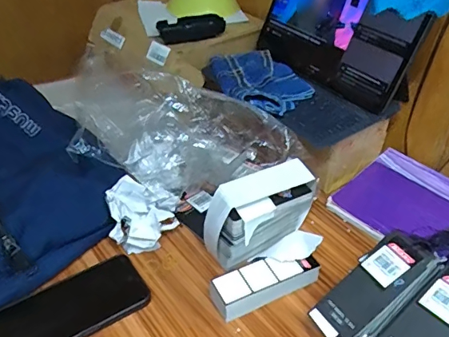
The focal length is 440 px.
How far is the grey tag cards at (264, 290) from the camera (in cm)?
49.6
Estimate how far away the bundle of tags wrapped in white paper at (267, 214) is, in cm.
53.6
